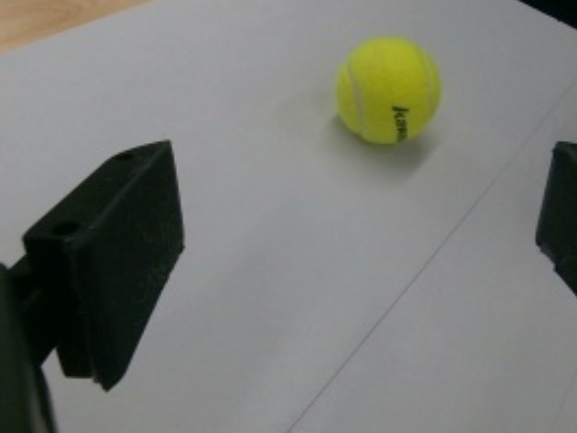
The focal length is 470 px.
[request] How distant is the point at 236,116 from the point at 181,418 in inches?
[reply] 7.5 in
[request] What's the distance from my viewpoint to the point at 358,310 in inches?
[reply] 9.2 in
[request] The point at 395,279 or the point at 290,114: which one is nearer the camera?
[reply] the point at 395,279
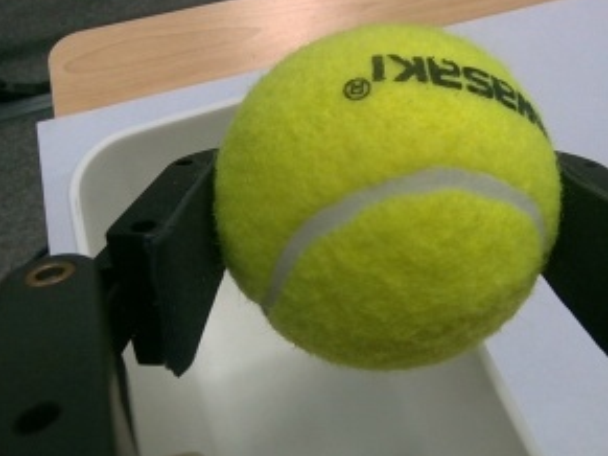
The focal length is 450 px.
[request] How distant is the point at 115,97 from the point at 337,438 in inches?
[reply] 10.2 in
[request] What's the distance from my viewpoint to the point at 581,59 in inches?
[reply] 11.3 in
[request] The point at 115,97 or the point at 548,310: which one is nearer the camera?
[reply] the point at 548,310
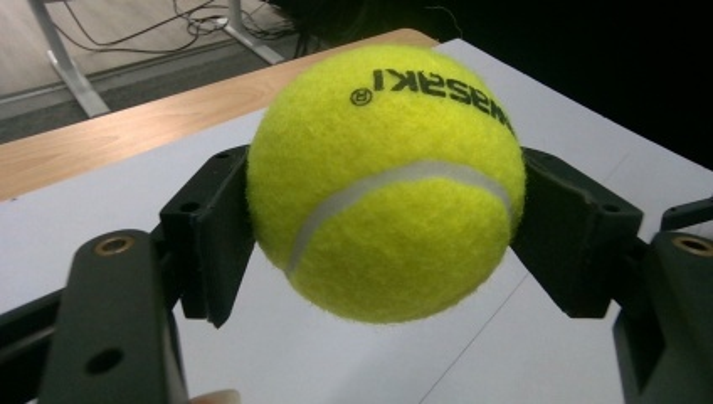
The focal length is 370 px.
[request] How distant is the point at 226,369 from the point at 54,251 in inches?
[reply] 5.9 in
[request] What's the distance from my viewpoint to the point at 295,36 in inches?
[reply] 81.5 in
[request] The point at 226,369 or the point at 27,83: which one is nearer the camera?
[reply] the point at 226,369
